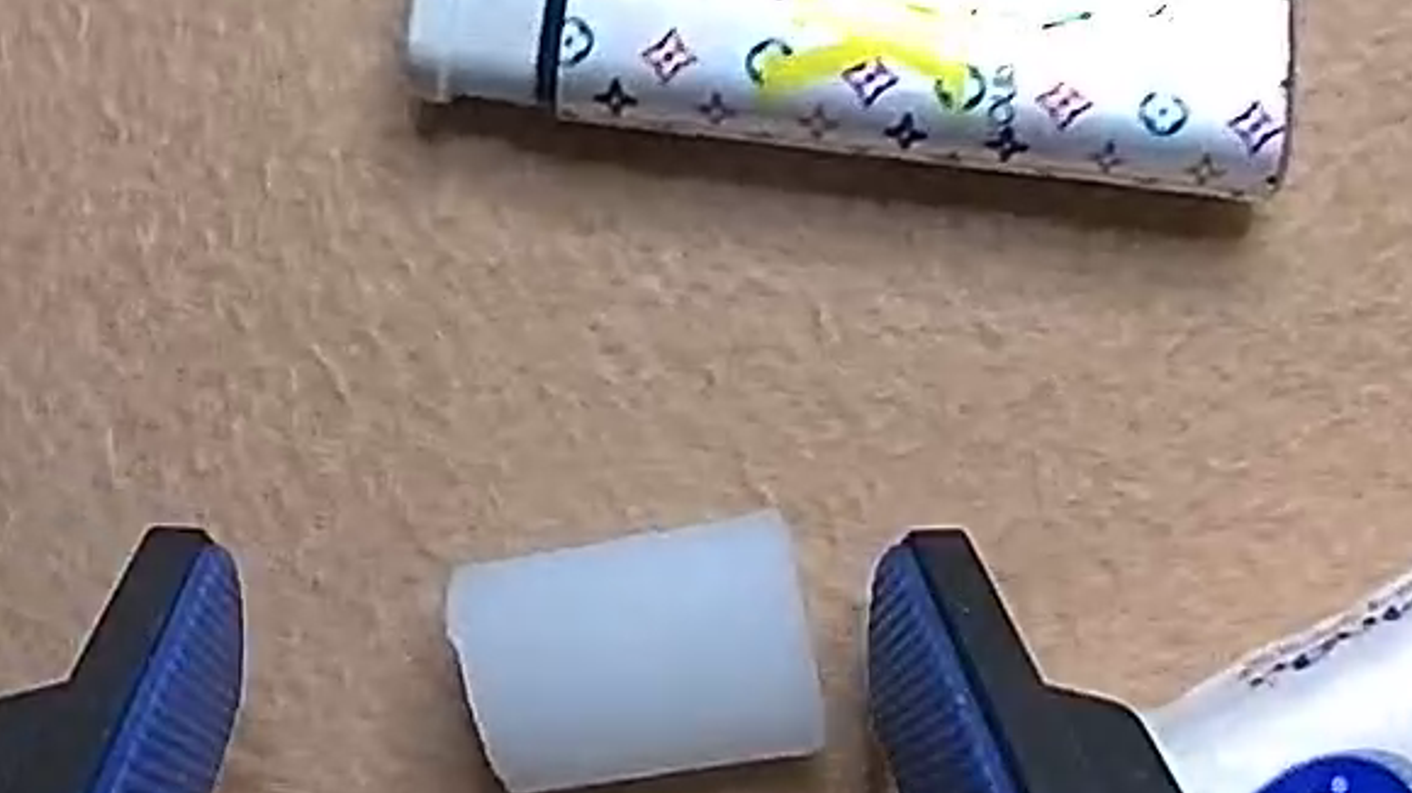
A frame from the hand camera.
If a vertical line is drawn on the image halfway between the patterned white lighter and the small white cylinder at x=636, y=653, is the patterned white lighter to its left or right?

Right

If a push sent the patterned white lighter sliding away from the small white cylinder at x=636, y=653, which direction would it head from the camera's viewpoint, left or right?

Right

